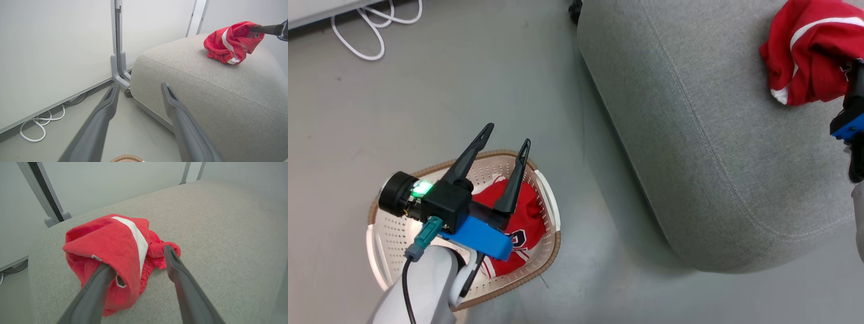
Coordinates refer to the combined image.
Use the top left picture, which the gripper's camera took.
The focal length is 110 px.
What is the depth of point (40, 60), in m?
0.42
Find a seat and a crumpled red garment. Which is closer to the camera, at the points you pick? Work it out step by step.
Seat: at (202, 90), depth ≈ 31.7 cm
Crumpled red garment: at (215, 45), depth ≈ 37.0 cm
Compare the depths: 31.7 < 37.0
Closer to the camera: seat
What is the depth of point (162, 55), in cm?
43.5
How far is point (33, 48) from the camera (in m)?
0.39
